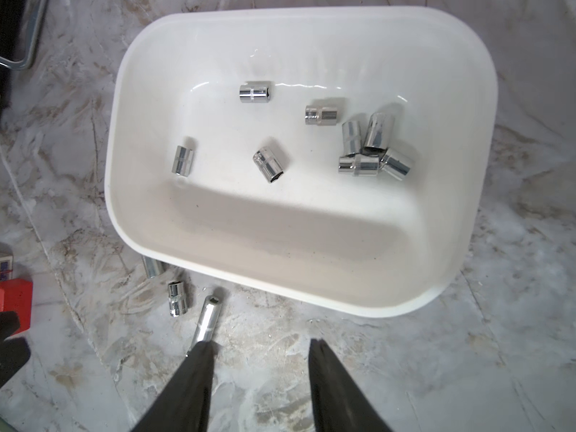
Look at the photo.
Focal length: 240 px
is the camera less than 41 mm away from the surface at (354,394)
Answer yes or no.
No
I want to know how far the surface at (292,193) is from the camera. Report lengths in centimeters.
Approximately 21.8 cm.
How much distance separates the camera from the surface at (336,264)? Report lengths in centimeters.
Somewhere near 21.0 cm.
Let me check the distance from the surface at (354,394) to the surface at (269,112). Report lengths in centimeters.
Close to 20.4 cm.
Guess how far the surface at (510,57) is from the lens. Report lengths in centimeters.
19.4 cm or so.
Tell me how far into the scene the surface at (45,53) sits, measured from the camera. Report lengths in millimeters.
265 mm from the camera.
